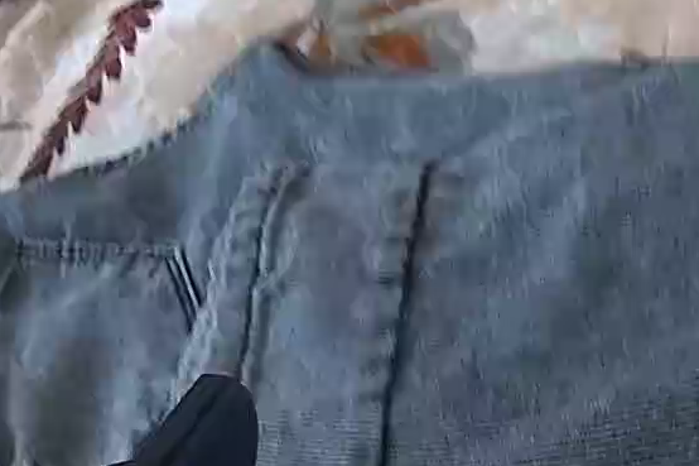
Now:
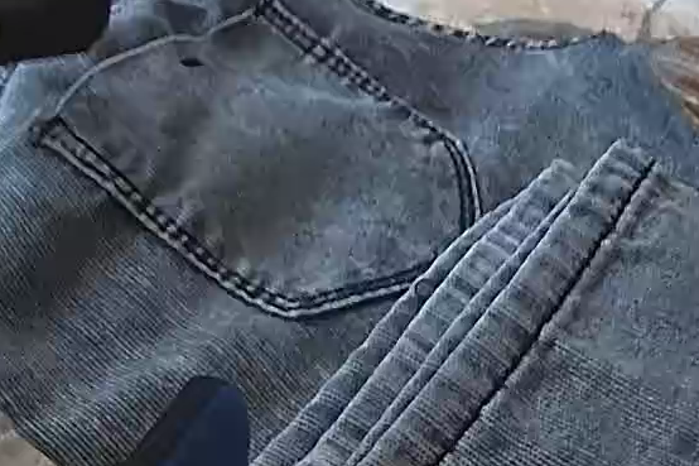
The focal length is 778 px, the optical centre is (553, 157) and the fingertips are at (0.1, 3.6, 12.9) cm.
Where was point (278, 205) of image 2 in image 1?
[78, 414]
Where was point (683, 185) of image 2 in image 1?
[327, 166]
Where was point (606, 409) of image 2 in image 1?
[296, 456]
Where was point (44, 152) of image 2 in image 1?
out of view
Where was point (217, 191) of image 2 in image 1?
[35, 438]
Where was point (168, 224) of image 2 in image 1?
out of view
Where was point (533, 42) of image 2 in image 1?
[218, 94]
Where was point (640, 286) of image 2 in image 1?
[294, 313]
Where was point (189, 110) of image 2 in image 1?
out of view
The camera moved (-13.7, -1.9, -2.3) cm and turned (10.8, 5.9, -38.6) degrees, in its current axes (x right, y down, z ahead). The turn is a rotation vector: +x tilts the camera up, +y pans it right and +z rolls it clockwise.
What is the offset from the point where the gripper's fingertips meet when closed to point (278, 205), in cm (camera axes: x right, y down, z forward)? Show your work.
Same point in image 1: (78, 414)
Lens distortion: too large to triangulate
Estimated depth ≈ 21.6 cm
Right of the camera ≈ -8.0 cm
Down from the camera ≈ 1.4 cm
From the fingertips = (right, down, depth) − fingertips = (-8.0, 1.4, 21.6) − (0.1, 3.6, 12.9) = (-8.1, -2.2, 8.7) cm
Between the fingers? no
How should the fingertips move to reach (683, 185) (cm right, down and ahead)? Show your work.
Same point in image 1: (327, 166)
Lens distortion: small
Corrected for the turn = (327, 166) rotated by (-10.8, -5.9, 38.6) degrees = (240, 130)
Parallax in x = 240 − 683 = -443 px
Pixels from centre = 240 − 553 = -313 px
Depth = (focal length × move right − pixels from centre × move ahead) ÷ parallax = (778 × (-13.7) − (-313) × (-2.3)) ÷ (-443) = (-10658.6 − 719.9) ÷ (-443) = -11378.5 ÷ (-443) = 25.7 cm
Right of the camera = (x − centre x) × depth ÷ focal length = (683 − 553) × 25.7 ÷ 778 = 4.3 cm
Down from the camera = (y − centre y) × depth ÷ focal length = (185 − 157) × 25.7 ÷ 778 = 0.9 cm
From the fingertips = (right, down, depth) − fingertips = (4.3, 0.9, 25.7) − (0.1, 3.6, 12.9) = (4.2, -2.7, 12.8) cm
Between the fingers? no
